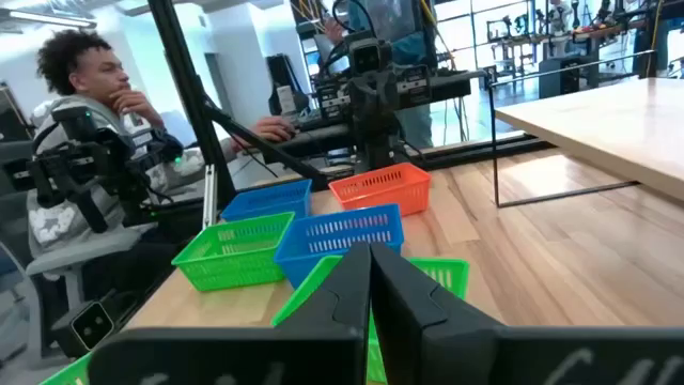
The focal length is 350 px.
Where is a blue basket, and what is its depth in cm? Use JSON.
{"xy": [322, 235], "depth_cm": 48.4}
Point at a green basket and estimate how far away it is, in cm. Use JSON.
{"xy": [224, 261], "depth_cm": 44.4}
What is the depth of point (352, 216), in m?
0.471
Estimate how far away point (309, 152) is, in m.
1.104
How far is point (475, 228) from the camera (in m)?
0.475
